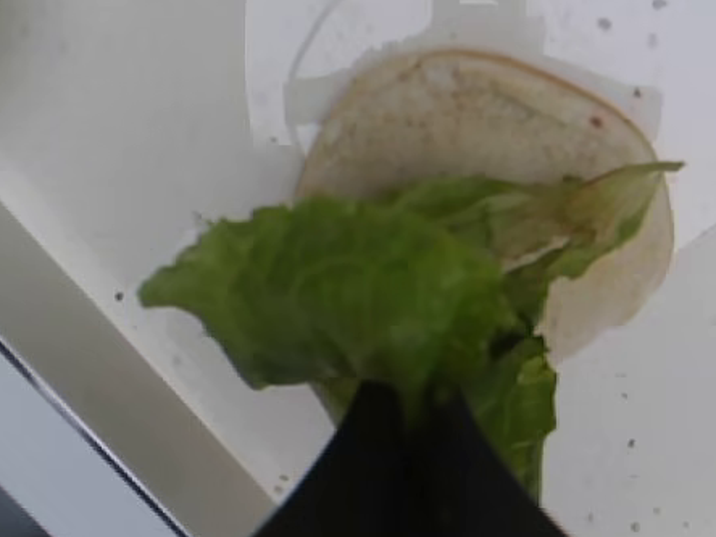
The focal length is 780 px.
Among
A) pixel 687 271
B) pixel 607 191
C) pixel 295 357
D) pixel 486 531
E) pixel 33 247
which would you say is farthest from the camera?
pixel 33 247

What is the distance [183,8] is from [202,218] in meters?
0.052

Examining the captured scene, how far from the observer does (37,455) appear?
248 millimetres

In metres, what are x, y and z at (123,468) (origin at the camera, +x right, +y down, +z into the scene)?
(-0.059, 0.051, 0.210)

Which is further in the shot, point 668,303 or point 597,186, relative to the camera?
point 668,303

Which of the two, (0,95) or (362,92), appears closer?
(362,92)

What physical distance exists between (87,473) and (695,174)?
0.632 ft

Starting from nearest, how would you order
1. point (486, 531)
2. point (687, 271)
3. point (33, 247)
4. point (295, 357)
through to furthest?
point (486, 531) → point (295, 357) → point (687, 271) → point (33, 247)

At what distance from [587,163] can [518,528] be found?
111 mm

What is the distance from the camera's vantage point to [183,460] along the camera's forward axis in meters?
0.223

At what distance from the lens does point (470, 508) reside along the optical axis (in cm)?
8.2

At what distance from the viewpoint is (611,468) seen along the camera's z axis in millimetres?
219

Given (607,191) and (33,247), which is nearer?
(607,191)

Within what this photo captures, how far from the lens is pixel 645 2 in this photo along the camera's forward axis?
16.9cm

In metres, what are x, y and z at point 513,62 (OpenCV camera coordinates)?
(0.035, -0.046, 0.172)

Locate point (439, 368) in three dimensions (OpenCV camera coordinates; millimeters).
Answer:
(12, 14, 113)

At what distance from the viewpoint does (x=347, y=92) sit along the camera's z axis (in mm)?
182

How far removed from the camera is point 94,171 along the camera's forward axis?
20.4cm

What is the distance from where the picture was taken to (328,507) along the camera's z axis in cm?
8.4

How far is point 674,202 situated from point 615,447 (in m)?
0.072

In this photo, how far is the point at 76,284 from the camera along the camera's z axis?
0.219m

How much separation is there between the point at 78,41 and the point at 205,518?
12.8 cm

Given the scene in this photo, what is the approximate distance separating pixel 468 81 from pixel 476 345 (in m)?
0.074
